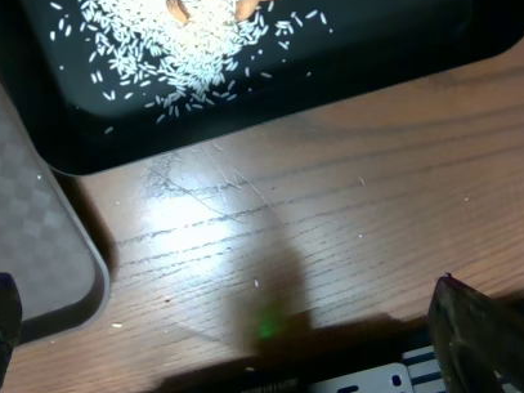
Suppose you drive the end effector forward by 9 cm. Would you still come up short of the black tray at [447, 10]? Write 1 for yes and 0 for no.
1

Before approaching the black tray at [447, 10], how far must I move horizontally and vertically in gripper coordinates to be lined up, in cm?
right 13.2 and up 4.9

